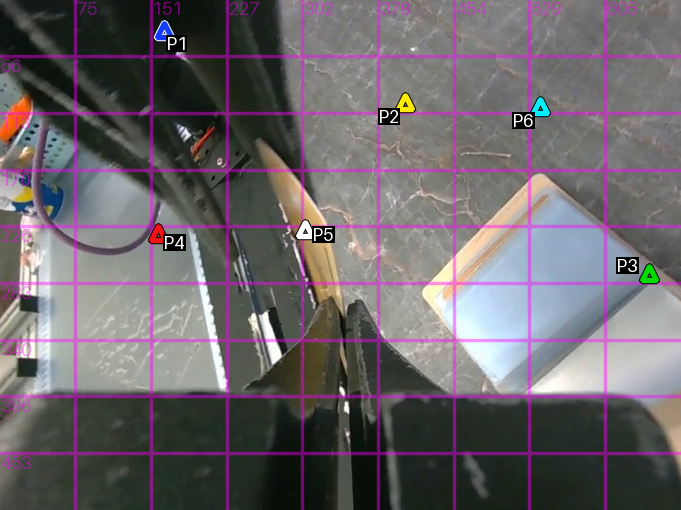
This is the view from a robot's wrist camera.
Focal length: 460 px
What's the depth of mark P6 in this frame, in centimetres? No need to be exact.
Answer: Around 28 centimeters.
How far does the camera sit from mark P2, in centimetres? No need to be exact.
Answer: 35 centimeters, roughly.
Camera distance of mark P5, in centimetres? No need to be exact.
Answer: It's 15 centimeters away.
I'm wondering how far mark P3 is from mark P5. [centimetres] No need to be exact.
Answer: 18 centimeters
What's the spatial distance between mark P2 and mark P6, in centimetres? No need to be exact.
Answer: Looks like 11 centimeters.
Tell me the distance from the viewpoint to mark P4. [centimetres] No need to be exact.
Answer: 54 centimeters or so.
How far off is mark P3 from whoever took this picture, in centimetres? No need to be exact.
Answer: The camera is 22 centimeters from mark P3.
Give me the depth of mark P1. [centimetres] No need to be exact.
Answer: 15 centimeters.
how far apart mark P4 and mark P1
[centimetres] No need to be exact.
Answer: Best guess: 42 centimeters.
